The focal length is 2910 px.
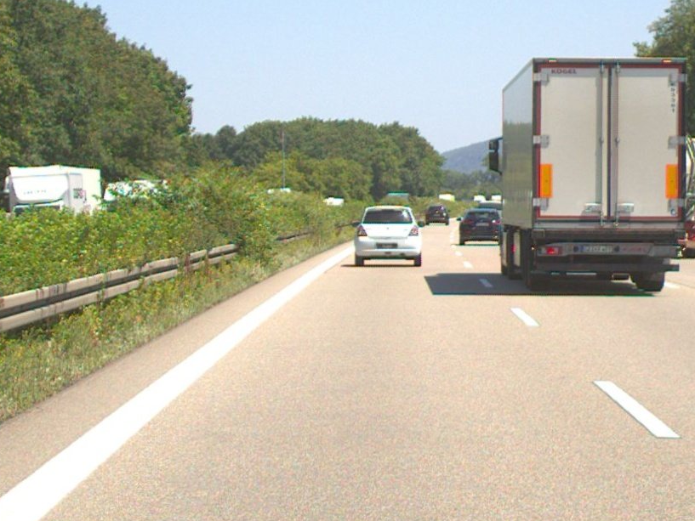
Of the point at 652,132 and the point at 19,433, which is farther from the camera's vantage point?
the point at 652,132

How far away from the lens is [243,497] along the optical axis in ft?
49.1

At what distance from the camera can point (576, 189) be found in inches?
1895

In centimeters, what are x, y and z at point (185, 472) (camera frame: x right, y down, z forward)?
(-90, 117, 1629)

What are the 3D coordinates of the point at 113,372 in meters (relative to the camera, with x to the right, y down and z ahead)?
(-2.08, 0.99, 25.99)

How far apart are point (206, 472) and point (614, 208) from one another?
106ft

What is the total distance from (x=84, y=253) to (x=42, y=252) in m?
1.09

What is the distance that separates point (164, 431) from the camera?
19196mm

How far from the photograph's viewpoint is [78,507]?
14353 millimetres

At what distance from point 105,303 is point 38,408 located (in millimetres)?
10750

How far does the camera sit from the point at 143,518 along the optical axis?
13.9 metres

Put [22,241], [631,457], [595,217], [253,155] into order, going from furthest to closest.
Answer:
1. [253,155]
2. [595,217]
3. [22,241]
4. [631,457]

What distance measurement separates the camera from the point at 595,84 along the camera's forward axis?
158 feet

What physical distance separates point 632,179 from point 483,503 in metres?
33.7

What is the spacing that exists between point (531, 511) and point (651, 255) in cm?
3530

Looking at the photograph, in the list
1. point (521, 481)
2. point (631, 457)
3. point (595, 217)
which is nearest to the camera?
point (521, 481)

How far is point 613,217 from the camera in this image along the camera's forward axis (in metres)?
48.0

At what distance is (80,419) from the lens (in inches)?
788

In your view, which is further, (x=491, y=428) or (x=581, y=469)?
(x=491, y=428)

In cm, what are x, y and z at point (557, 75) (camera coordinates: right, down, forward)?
(346, -304, 4798)

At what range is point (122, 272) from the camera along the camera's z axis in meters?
32.6

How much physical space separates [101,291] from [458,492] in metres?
16.0
